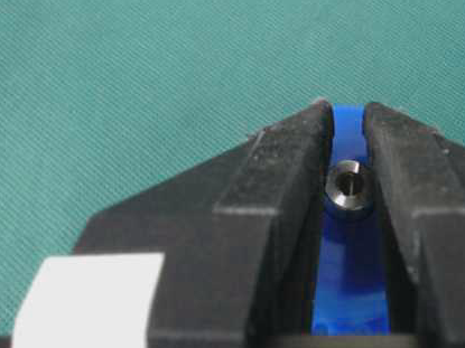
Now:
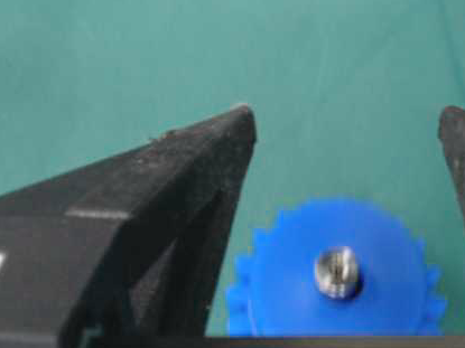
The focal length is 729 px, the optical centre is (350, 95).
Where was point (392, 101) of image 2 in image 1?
[405, 17]
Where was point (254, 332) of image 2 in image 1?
hidden
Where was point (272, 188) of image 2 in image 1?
[271, 109]
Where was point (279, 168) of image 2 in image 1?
[278, 87]
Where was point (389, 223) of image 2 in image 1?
hidden
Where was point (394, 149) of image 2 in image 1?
[408, 68]
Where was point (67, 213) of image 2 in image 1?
on the gripper
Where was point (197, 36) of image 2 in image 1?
out of view
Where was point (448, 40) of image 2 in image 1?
out of view
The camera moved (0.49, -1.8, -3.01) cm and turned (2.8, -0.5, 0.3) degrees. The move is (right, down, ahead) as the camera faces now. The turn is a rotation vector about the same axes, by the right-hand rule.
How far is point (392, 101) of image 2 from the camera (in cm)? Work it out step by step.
Same point in image 1: (405, 17)
Lens distortion: small
With the camera's turn undone = (405, 17) rotated by (-2.8, 0.5, -0.3) degrees = (411, 53)
Parallax in y = 53 - 101 = -48 px
Pixels from centre = 53 - 95 = -42 px
Depth = (focal length * move down - pixels from centre * move ahead) / parallax = (729 * (-1.8) - (-42) * (-3.01)) / (-48) = (-1312.2 - 126.42) / (-48) = -1438.62 / (-48) = 30.0 cm
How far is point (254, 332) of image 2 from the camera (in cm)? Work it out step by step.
Same point in image 1: hidden, so can't triangulate
Depth ≈ 20.3 cm
